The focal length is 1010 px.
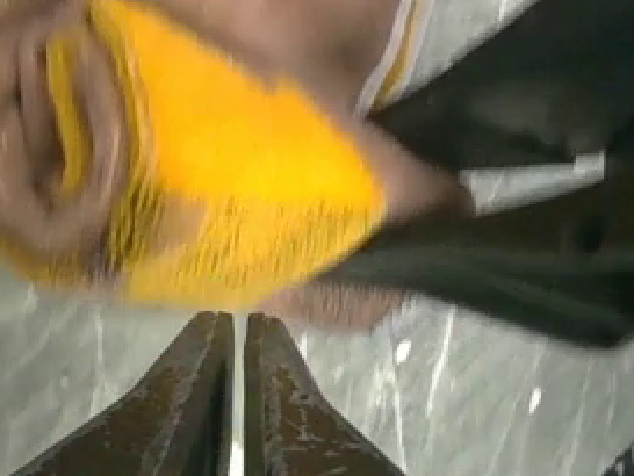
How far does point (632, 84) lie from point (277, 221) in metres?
0.084

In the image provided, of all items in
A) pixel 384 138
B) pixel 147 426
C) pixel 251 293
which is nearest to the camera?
pixel 147 426

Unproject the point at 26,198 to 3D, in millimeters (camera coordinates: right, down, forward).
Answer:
(-55, -8, 188)

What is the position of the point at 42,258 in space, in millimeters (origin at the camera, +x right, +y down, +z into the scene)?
(-52, 4, 188)

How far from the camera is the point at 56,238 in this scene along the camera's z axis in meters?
0.182

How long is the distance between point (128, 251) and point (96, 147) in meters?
0.019

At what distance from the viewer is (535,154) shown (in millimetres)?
247

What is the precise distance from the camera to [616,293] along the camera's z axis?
223mm

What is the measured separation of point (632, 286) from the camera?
8.68 inches

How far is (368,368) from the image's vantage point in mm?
325

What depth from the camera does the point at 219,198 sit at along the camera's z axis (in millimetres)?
181

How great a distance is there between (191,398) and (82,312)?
13.2 centimetres

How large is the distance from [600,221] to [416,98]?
5.8 cm

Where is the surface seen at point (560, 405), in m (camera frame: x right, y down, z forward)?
(0.105, 0.072, 0.440)

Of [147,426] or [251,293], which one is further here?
[251,293]

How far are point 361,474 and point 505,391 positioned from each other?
32.1 centimetres

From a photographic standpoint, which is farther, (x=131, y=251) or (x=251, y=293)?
(x=251, y=293)

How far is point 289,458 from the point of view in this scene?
91 millimetres

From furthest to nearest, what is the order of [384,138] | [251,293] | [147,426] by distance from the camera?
[384,138] → [251,293] → [147,426]

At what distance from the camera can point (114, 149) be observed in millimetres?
172

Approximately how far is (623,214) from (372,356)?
0.152 m

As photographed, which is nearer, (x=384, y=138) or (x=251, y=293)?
(x=251, y=293)

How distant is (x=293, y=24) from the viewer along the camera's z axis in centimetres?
24.2
